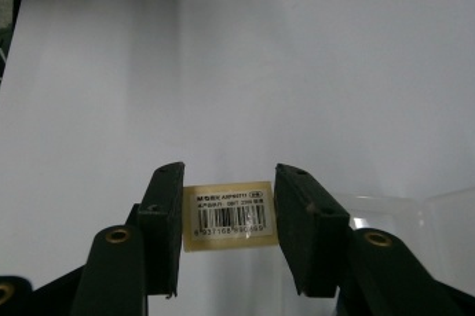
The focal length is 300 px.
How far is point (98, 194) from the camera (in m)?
0.183
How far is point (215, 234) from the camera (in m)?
0.090
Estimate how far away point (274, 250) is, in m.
0.165
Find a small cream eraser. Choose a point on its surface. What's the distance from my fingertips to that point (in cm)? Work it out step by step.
Where the fingertips would meet: pixel (222, 182), depth ≈ 11.2 cm
Small cream eraser: pixel (229, 217), depth ≈ 9.1 cm
Ahead = object depth − fingertip depth = 9.1 − 11.2 = -2.1 cm
Right of the fingertips ≈ 0.0 cm
Down from the fingertips ≈ 1.0 cm
Total distance = √(ahead² + right² + down²) = √((-2.1)² + 0.0² + 1.0²) = 2.3 cm
